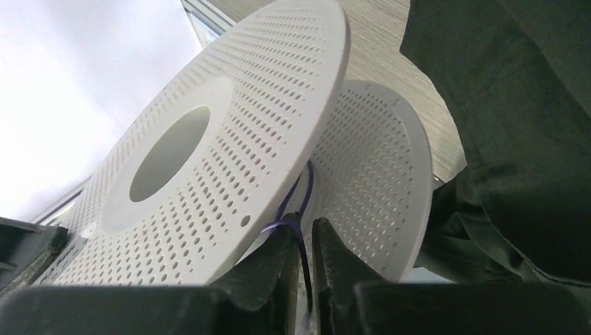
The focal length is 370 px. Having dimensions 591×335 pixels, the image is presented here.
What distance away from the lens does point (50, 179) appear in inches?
29.27

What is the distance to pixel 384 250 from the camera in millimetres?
127

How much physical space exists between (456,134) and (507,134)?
0.087 meters

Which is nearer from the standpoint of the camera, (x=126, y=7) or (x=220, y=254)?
(x=220, y=254)

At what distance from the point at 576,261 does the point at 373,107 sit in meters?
0.144

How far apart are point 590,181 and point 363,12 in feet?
0.685

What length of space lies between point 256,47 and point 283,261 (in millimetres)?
113

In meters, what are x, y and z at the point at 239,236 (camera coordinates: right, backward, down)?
(-0.015, -0.098, 0.018)

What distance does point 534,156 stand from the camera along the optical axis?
0.719ft

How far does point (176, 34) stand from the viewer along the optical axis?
0.731 meters

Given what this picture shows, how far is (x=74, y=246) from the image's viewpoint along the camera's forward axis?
0.182 metres

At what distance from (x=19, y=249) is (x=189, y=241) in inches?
6.25

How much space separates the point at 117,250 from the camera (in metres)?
0.147

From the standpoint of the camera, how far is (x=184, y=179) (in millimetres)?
143

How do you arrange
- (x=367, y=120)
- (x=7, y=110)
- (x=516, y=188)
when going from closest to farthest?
1. (x=367, y=120)
2. (x=516, y=188)
3. (x=7, y=110)

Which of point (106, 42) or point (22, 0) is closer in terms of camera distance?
point (22, 0)

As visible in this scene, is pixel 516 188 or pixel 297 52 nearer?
pixel 297 52

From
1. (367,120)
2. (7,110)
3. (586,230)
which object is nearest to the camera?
(367,120)

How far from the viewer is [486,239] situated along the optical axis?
0.272m

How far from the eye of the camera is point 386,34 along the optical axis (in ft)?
1.005

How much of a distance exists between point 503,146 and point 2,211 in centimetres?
84.3

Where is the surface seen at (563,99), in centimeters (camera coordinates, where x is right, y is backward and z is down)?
(14.7, -19.5, -3.7)

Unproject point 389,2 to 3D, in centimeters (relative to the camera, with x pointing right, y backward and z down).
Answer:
(7.2, -28.0, -12.6)
